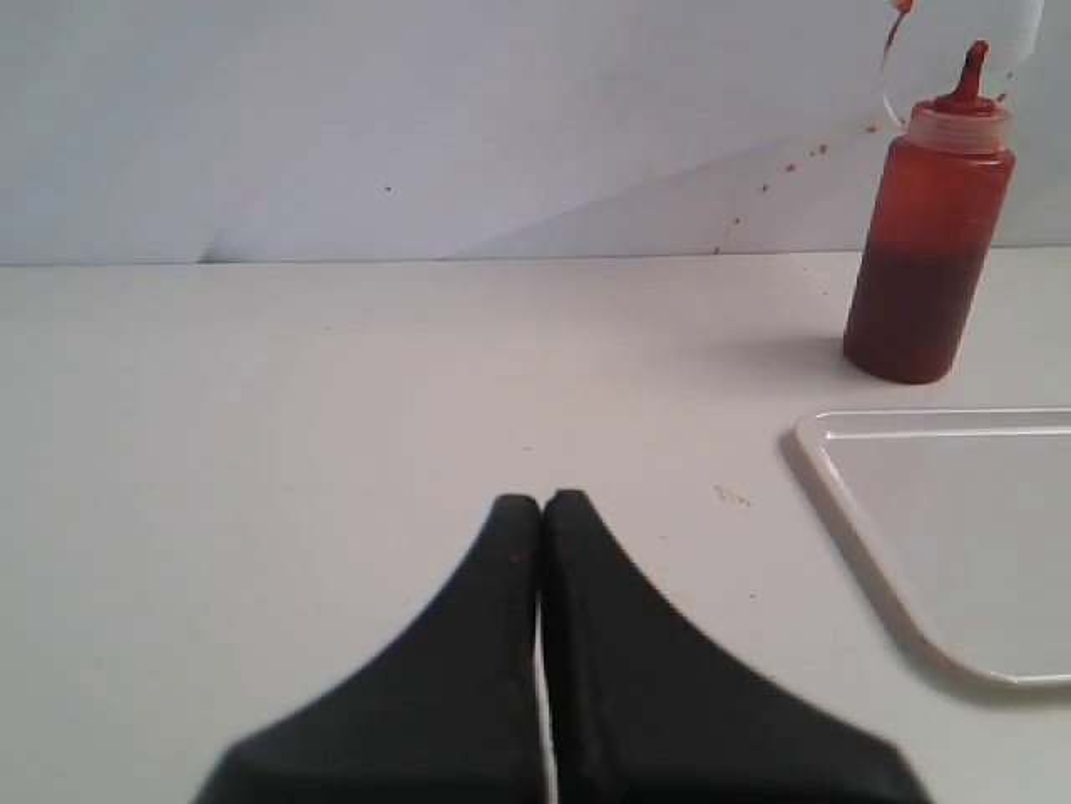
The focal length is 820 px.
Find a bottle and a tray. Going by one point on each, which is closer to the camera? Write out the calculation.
Bottle: pixel (926, 267), depth ≈ 50.0 cm
Tray: pixel (902, 501), depth ≈ 42.7 cm
Compare the depths: 42.7 < 50.0
Closer: tray
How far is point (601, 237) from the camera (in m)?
0.691
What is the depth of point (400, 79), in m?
0.599
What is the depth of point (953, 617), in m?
0.360
